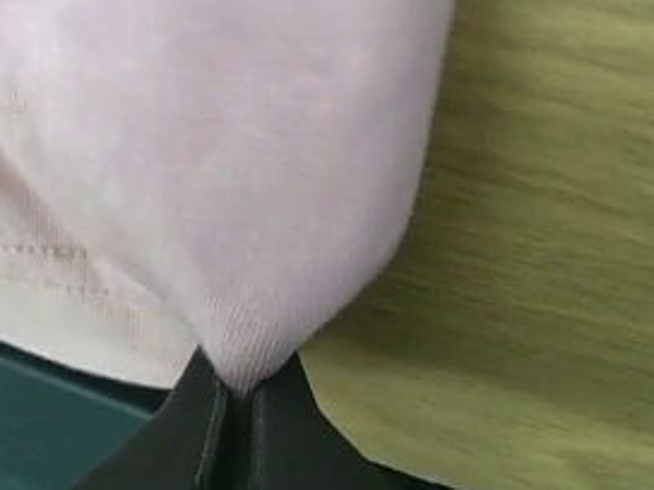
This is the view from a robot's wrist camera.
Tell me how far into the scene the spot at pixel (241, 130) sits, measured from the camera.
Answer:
approx. 0.129 meters
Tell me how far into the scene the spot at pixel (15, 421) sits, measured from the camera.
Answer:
approx. 0.208 meters
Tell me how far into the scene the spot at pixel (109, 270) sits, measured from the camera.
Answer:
approx. 0.154 meters
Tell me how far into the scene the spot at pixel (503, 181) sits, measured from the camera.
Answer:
approx. 0.131 meters
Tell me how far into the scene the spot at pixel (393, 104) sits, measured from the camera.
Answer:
approx. 0.121 meters
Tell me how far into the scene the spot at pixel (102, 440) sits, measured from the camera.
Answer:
approx. 0.200 meters
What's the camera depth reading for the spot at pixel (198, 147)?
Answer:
approx. 0.132 meters
